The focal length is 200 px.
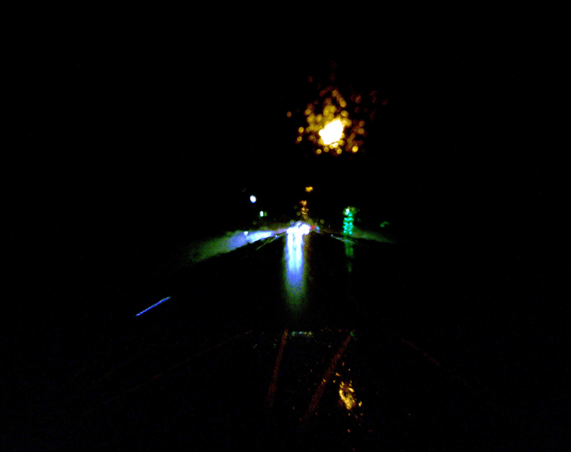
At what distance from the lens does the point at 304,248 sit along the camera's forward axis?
14.6 metres

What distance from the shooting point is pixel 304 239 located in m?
23.1

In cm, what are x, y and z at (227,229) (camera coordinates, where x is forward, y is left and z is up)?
(1192, 355, -9)

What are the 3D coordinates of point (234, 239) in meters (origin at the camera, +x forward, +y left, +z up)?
(13.22, 3.43, -0.71)

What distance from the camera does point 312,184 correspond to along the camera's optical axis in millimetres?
16291

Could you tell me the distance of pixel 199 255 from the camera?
818 cm

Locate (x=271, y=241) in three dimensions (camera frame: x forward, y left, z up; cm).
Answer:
(2147, 166, -141)

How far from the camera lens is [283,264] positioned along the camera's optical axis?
8731 mm

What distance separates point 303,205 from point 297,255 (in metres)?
22.3

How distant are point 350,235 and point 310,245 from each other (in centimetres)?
919

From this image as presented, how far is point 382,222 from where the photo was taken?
14658mm

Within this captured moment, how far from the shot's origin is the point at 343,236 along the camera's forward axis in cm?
2251

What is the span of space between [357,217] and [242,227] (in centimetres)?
1202

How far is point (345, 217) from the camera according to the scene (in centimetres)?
2551

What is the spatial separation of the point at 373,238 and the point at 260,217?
1272 cm

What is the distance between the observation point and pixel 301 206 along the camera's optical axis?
37.2 metres
